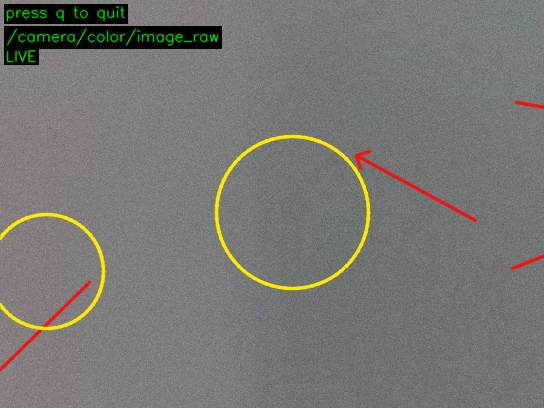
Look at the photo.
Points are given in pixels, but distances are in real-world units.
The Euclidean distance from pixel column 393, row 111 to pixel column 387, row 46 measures 0.036 metres.
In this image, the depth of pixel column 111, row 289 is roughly 0.313 metres.
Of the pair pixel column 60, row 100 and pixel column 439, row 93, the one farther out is pixel column 439, row 93.
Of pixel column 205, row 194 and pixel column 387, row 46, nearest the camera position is pixel column 205, row 194.
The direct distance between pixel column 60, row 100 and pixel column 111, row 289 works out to 0.083 metres.
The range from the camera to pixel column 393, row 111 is 0.393 metres.
